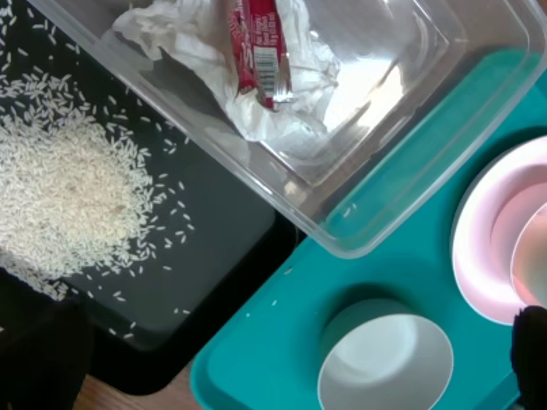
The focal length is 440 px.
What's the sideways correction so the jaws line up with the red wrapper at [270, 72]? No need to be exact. 2 cm left, more or less.
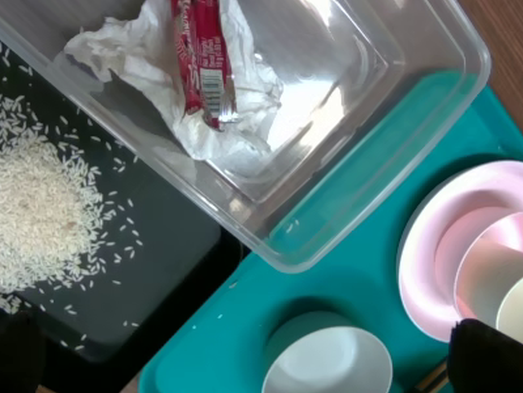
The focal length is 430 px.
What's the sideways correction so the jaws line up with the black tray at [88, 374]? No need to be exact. 14 cm left, more or less.
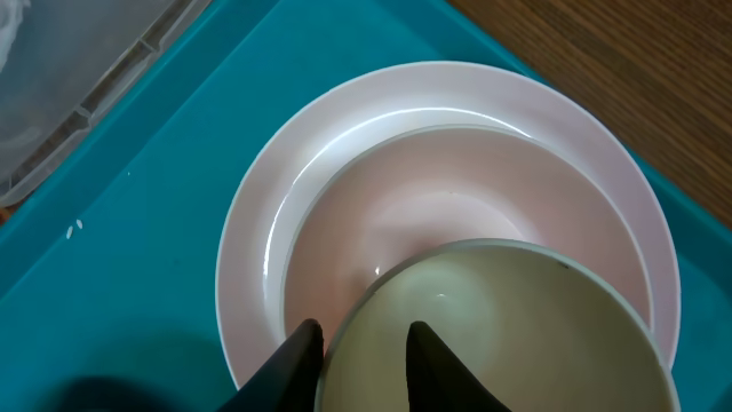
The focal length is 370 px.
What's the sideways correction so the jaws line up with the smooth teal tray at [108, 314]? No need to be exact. 12 cm left, more or less.
